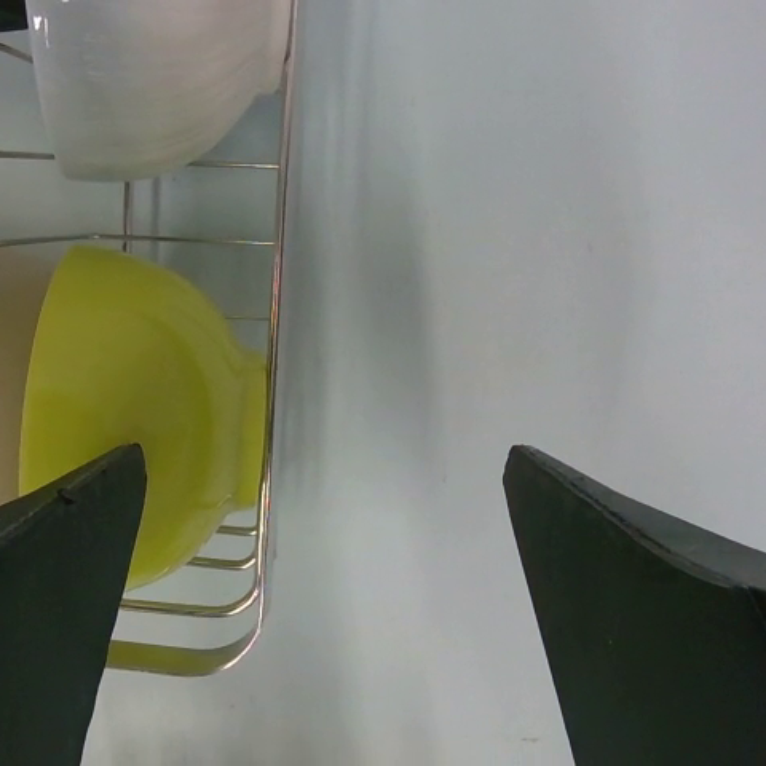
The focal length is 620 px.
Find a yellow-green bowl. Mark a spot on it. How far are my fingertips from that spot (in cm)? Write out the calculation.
Where the fingertips would meet: at (317, 447), depth: about 14.9 cm
Yellow-green bowl: at (131, 431), depth: about 17.0 cm
Forward = object depth - fingertip depth = 17.0 - 14.9 = 2.1 cm
Right of the fingertips: about -5.1 cm
Down from the fingertips: about -0.2 cm
Straight-line distance = sqrt(forward^2 + right^2 + down^2) = sqrt(2.1^2 + (-5.1)^2 + (-0.2)^2) = 5.5 cm
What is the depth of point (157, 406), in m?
0.173
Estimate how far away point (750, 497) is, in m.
0.261
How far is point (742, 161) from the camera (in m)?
0.254
